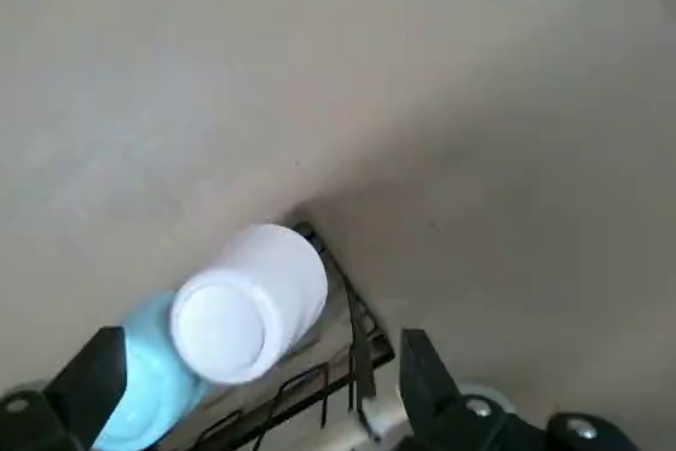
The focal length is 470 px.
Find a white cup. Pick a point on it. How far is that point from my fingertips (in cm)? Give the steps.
Where the fingertips would meet: pixel (266, 336), depth ≈ 15.6 cm
White cup: pixel (242, 311), depth ≈ 21.9 cm
Forward = object depth - fingertip depth = 21.9 - 15.6 = 6.3 cm
Right of the fingertips ≈ -1.4 cm
Down from the fingertips ≈ 0.9 cm
Straight-line distance = √(forward² + right² + down²) = √(6.3² + (-1.4)² + 0.9²) = 6.5 cm
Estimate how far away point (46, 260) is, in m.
0.40
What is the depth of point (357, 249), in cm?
38.5
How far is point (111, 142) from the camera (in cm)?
38.2
